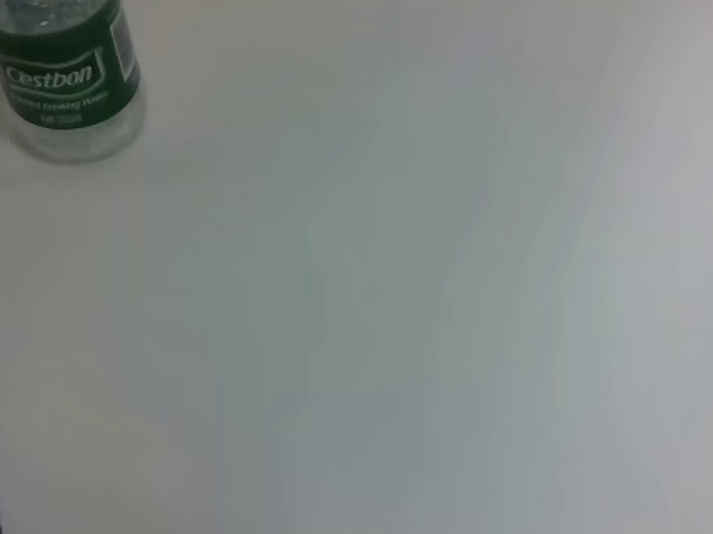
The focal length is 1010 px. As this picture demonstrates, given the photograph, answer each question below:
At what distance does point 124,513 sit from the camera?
1.140 feet

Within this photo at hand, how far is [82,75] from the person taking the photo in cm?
40.4

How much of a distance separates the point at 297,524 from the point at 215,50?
0.800 feet

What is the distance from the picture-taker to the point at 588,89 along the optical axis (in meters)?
0.501

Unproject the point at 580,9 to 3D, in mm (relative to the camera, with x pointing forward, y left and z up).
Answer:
(538, -119, 137)

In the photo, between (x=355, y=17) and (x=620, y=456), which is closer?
(x=620, y=456)

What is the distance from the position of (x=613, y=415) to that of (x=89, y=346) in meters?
0.201

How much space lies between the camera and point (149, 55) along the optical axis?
0.485 m

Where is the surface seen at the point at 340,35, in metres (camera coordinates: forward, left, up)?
(0.508, 0.008, 0.115)

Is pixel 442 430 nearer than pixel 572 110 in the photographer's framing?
Yes

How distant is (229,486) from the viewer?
0.357 m

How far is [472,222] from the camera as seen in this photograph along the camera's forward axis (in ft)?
1.450

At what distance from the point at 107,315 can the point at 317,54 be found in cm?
17.7

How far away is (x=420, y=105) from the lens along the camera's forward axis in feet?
1.584

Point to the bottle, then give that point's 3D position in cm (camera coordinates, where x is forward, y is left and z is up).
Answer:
[52, 32], at (38.3, 11.3, 8.7)

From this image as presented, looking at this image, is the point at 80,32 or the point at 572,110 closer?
the point at 80,32

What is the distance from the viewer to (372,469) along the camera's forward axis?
366 mm

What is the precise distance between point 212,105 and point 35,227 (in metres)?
0.100
